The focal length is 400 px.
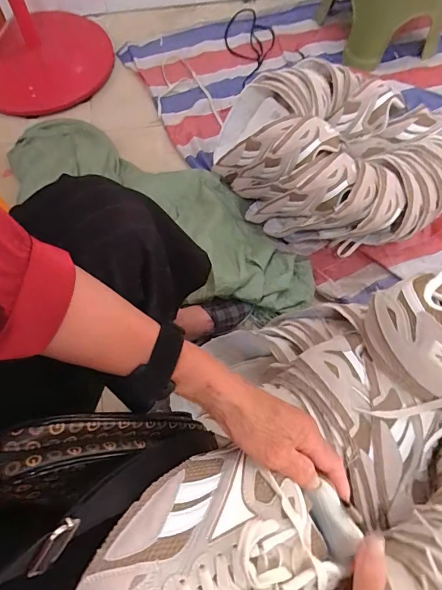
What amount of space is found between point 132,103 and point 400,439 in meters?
1.15

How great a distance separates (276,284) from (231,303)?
0.10 m

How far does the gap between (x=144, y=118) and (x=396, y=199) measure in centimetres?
73.5

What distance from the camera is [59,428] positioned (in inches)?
11.58

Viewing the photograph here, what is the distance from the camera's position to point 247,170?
848mm

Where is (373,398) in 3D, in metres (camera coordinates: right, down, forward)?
(0.161, 0.109, 0.436)

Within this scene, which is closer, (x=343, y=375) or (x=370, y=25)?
(x=343, y=375)

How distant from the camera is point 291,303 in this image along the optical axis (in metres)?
0.80

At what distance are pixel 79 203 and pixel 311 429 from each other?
0.28 m

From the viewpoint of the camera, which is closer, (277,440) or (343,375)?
(277,440)

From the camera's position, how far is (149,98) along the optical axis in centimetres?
117.2

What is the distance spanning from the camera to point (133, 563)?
0.27 metres

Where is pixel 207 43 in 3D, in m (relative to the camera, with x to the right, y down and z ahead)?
(-0.049, -0.828, 1.300)

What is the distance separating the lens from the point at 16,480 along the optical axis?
0.912 feet

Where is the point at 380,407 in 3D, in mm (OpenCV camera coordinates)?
(166, 117, 431)

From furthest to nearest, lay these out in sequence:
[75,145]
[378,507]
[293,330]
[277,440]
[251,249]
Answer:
[75,145], [251,249], [293,330], [378,507], [277,440]

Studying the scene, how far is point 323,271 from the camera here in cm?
88.2

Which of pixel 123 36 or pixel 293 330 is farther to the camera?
pixel 123 36

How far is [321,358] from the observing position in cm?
47.9

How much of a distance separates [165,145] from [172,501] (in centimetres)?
98.5

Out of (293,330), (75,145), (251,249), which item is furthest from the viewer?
(75,145)

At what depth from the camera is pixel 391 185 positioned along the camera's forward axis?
732 mm

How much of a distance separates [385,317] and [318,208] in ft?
1.28
